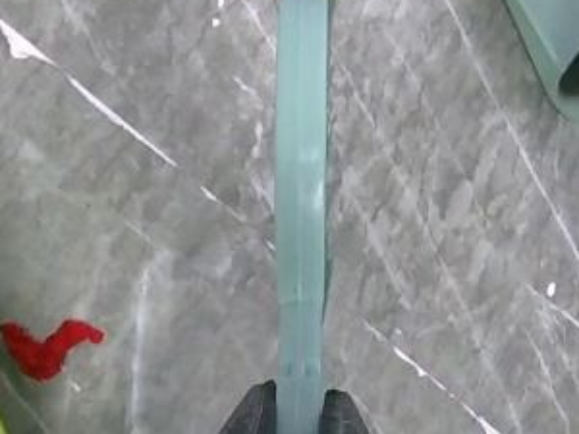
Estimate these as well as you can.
(1) Now determine: the spot at pixel [520, 53] or the spot at pixel [215, 413], which is farther from the camera? Reply in plain English.
Solution: The spot at pixel [520, 53], it's more distant.
(2) Now determine: the spot at pixel [431, 330] or the spot at pixel [305, 199], which is farther from the camera? Reply in plain English.
Solution: The spot at pixel [431, 330], it's more distant.
(3) Now determine: the spot at pixel [170, 425] or the spot at pixel [502, 31], which is farther from the camera? Reply in plain English.
Solution: The spot at pixel [502, 31], it's more distant.
(4) Depth estimate for the spot at pixel [359, 340], please. (Unit: meters) Reply in plain English.
Solution: 0.377 metres.
(5) How far is the spot at pixel [359, 340] located from the spot at pixel [305, 199]? (Unit: meters) Reply in plain English.
Solution: The distance is about 0.238 metres.
(6) dist the spot at pixel [170, 425] to the spot at pixel [431, 330]? (Unit: meters) Reply in plain English.
Solution: Somewhere around 0.141 metres.
